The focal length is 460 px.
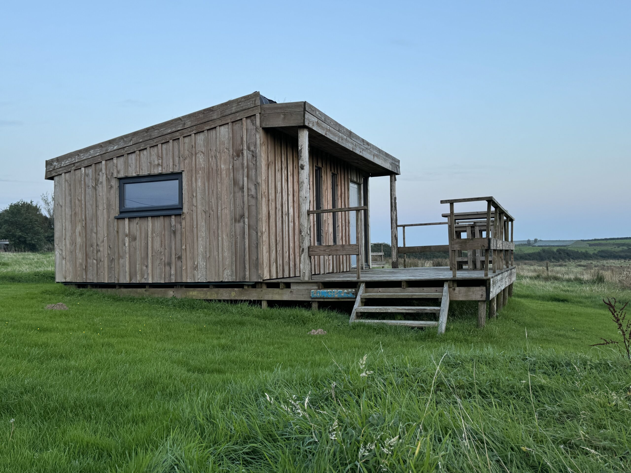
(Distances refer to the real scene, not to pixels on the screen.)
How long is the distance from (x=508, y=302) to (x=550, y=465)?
1086 cm

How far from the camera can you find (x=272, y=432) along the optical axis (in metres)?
2.33

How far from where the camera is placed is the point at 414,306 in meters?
8.62

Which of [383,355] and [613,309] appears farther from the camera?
[383,355]

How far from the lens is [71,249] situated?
1088cm

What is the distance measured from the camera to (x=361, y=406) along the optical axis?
2322mm

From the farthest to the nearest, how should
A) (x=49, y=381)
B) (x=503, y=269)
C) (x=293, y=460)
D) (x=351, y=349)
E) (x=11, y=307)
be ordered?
(x=503, y=269) → (x=11, y=307) → (x=351, y=349) → (x=49, y=381) → (x=293, y=460)

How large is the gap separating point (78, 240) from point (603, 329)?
11.4 meters

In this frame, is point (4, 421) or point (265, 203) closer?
point (4, 421)

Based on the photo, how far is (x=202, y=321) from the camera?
728 centimetres

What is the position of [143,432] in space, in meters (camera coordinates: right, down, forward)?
(-0.96, 1.09, 2.56)

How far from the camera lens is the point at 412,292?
7.76 metres

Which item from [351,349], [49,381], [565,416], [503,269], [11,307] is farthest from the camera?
[503,269]

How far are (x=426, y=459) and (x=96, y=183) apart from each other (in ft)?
34.2

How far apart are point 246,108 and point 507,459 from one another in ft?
25.1

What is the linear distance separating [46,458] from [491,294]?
6.79m

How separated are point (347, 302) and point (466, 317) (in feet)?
8.69

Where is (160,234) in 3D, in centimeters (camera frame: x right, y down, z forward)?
(-322, -5, 953)

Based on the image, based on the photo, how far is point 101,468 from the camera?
2219 millimetres

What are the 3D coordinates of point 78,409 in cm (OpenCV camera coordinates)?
(-160, 116, 309)

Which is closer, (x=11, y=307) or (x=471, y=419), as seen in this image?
(x=471, y=419)

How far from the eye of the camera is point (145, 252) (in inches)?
384

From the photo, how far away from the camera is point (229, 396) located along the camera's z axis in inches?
120
